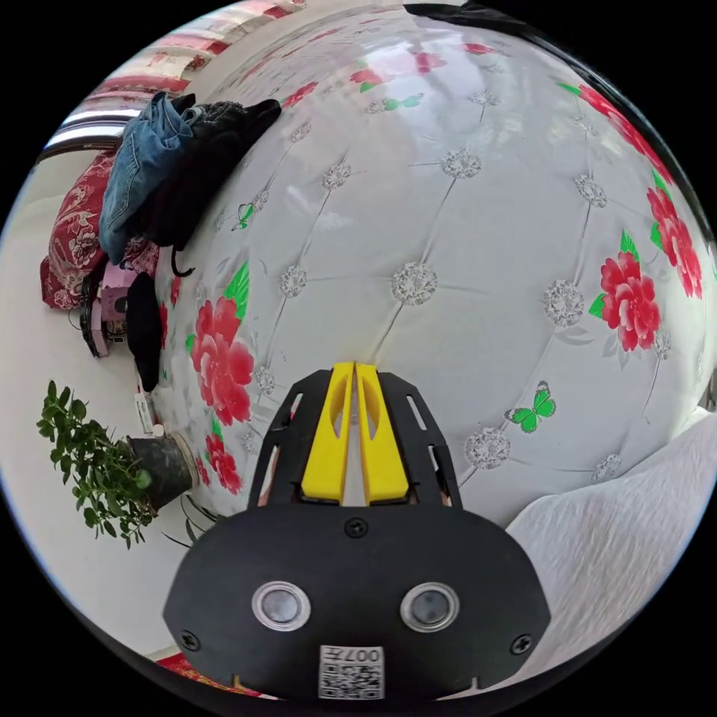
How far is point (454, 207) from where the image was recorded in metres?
0.12

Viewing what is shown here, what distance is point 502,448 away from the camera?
11.8cm

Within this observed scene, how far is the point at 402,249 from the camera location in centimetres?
13.9

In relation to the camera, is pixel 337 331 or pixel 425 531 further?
pixel 337 331

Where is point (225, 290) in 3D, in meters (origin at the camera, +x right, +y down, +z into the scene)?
(-0.188, -0.102, 0.242)

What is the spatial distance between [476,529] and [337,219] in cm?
21.7

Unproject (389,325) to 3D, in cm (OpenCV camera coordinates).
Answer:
(2.0, -2.9, 14.9)

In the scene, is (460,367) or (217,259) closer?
(460,367)

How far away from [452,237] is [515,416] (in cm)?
12.9

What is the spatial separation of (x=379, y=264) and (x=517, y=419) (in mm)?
147

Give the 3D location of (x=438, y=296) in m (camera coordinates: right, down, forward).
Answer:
(0.052, -0.046, 0.132)

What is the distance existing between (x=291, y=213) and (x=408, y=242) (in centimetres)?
13.8

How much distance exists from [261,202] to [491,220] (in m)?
0.27

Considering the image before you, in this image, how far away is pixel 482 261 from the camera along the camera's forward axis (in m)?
0.12

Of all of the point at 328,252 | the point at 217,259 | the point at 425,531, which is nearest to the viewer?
the point at 425,531

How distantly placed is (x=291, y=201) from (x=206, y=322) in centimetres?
22.1

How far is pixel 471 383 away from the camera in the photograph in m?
0.13

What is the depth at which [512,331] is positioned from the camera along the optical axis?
0.11 m

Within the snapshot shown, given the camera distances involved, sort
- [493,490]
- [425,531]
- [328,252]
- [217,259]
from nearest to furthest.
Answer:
[425,531] < [493,490] < [328,252] < [217,259]

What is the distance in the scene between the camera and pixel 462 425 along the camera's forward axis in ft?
0.43

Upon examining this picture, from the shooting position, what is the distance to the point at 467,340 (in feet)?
0.41

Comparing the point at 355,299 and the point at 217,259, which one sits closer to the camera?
the point at 355,299

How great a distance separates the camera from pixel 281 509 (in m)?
0.05
